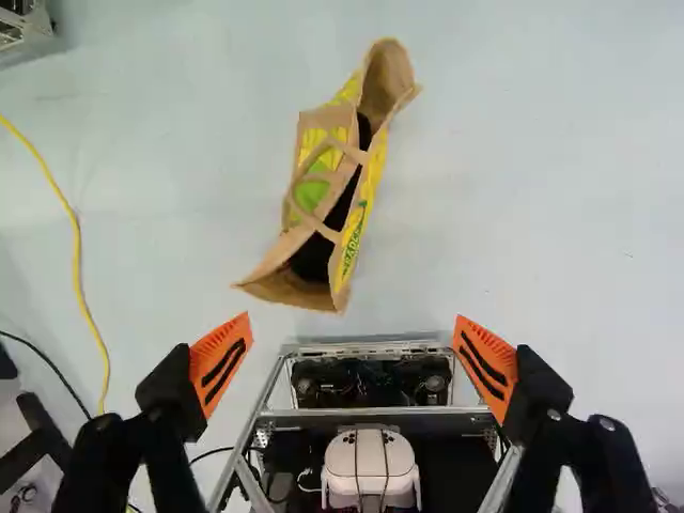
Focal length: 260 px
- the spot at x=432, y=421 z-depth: 0.54 m
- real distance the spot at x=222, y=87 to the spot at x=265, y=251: 0.43 m
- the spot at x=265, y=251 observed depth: 0.77 m
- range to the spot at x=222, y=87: 0.63 m
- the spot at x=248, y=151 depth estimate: 0.68 m
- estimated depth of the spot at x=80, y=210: 0.74 m
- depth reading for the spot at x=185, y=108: 0.65 m
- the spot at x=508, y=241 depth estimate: 0.74 m
